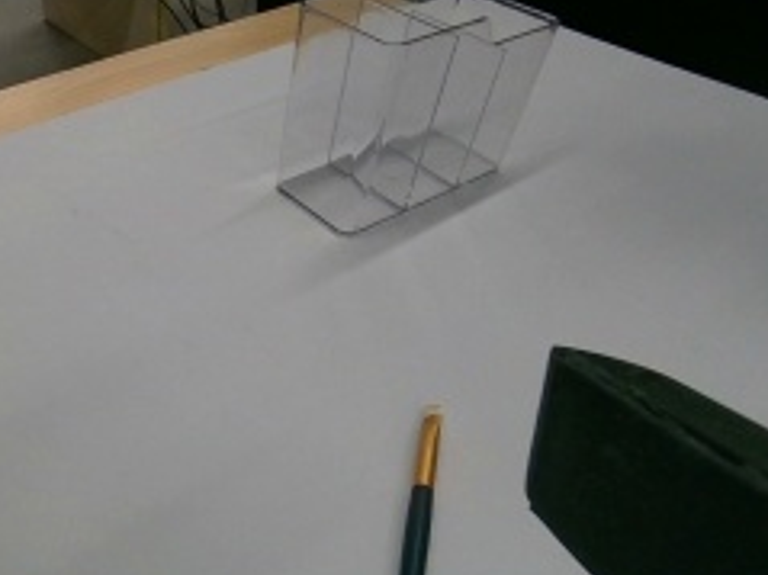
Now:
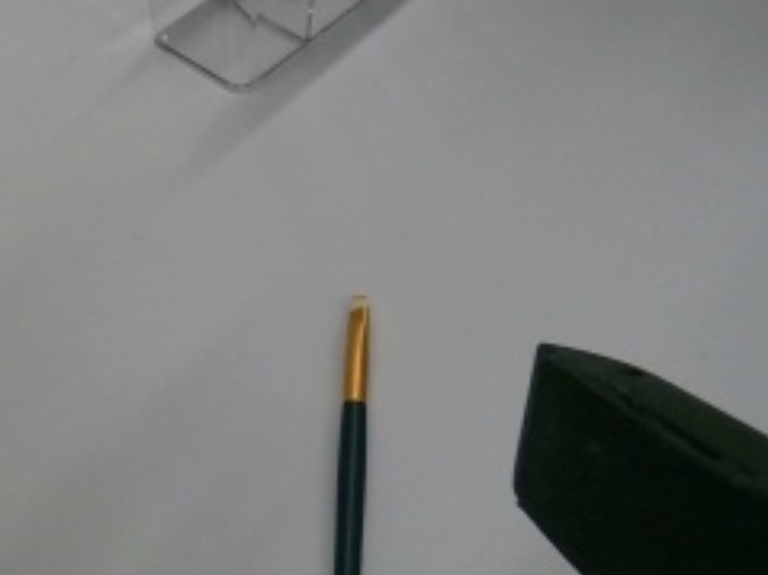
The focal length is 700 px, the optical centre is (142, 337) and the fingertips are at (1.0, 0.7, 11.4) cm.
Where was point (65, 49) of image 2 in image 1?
[201, 181]
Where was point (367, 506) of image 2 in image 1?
out of view
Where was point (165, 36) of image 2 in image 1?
[286, 186]
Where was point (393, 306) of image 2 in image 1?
[465, 418]
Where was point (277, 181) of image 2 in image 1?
[369, 308]
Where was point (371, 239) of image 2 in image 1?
[446, 365]
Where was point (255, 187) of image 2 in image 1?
[350, 310]
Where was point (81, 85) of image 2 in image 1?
[211, 209]
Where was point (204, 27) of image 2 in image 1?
[319, 185]
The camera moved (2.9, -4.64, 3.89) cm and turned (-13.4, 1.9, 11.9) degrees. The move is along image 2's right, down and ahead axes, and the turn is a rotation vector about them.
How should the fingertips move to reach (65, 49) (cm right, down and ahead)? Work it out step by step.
Same point in image 1: (201, 181)
Lens distortion: small
Without the rotation = (201, 181) rotated by (13.4, -1.9, -11.9) degrees = (128, -10)
Disparity in x = 128 − 65 = 63 px
Pixels from centre = 128 − 142 = -14 px
Depth = (focal length × move right − pixels from centre × move ahead) ÷ disparity = (700 × 2.9 − (-14) × 3.89) ÷ 63 = (2030 − (-54.46)) ÷ 63 = 2084.46 ÷ 63 = 33.1 cm
Right of the camera = (x − centre x) × depth ÷ focal length = (65 − 142) × 33.1 ÷ 700 = -3.6 cm
Down from the camera = (y − centre y) × depth ÷ focal length = (49 − 337) × 33.1 ÷ 700 = -13.6 cm
From the fingertips = (right, down, depth) − fingertips = (-3.6, -13.6, 33.1) − (1.0, 0.7, 11.4) = (-4.6, -14.3, 21.7) cm
Would closing now pinch that exact spot? no
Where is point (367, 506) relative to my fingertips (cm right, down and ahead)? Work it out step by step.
Same point in image 1: out of view, so can't triangulate
Depth ≈ 20.5 cm
Right of the camera = (x − centre x) × depth ÷ focal length = (367 − 142) × 20.5 ÷ 700 = 6.6 cm
Down from the camera = (y − centre y) × depth ÷ focal length = (506 − 337) × 20.5 ÷ 700 = 4.9 cm
From the fingertips = (right, down, depth) − fingertips = (6.6, 4.9, 20.5) − (1.0, 0.7, 11.4) = (5.6, 4.2, 9.1) cm
Would closing now pinch that exact spot? no
